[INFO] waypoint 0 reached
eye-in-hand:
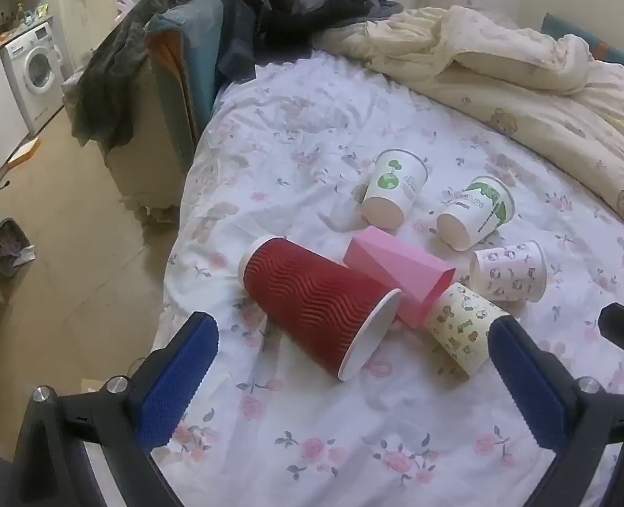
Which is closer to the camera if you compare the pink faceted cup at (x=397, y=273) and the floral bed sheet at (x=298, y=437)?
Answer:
the floral bed sheet
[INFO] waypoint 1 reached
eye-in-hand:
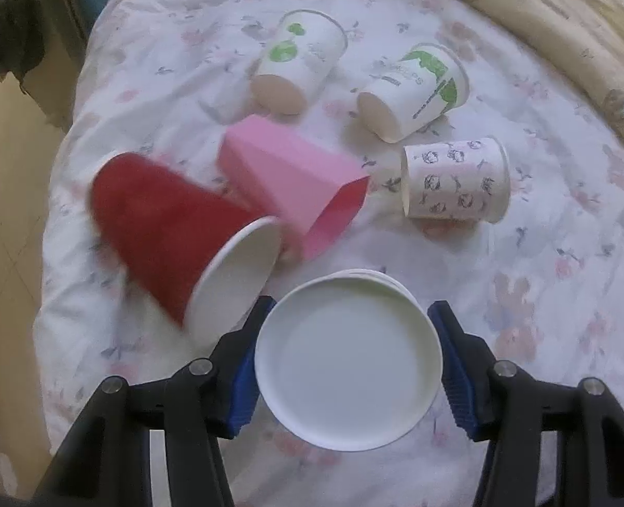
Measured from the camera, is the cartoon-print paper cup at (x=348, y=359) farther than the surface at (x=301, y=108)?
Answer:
no
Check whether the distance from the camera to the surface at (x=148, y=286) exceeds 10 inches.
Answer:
no
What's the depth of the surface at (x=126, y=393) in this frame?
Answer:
2.9 inches
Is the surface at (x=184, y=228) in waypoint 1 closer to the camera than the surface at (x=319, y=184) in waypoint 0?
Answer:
yes
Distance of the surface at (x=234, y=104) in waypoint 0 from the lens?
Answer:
20.0 inches
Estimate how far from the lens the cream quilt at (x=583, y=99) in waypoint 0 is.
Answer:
19.8 inches
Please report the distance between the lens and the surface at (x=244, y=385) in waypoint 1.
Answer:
3.3 inches
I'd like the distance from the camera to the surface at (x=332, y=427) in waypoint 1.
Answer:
3.1 inches
